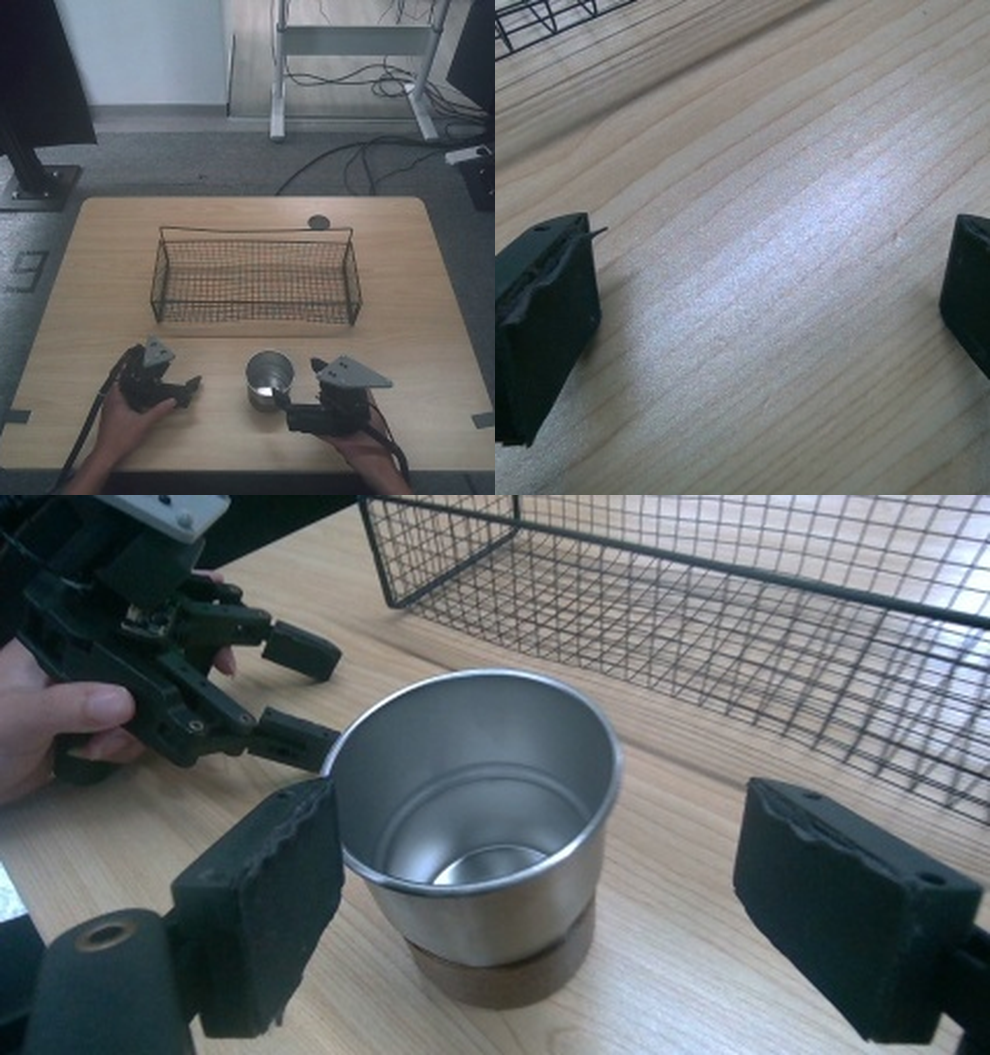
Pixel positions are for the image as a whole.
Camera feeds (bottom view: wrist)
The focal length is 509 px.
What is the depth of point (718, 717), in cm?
24.7
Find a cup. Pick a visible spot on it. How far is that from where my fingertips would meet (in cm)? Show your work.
Where the fingertips would meet: at (533, 813), depth ≈ 11.2 cm
Cup: at (480, 834), depth ≈ 19.5 cm
Ahead = object depth − fingertip depth = 19.5 − 11.2 = 8.3 cm
Right of the fingertips ≈ -1.4 cm
Down from the fingertips ≈ 1.4 cm
Straight-line distance = √(ahead² + right² + down²) = √(8.3² + (-1.4)² + 1.4²) = 8.5 cm
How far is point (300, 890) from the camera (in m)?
0.08
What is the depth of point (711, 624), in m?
0.30
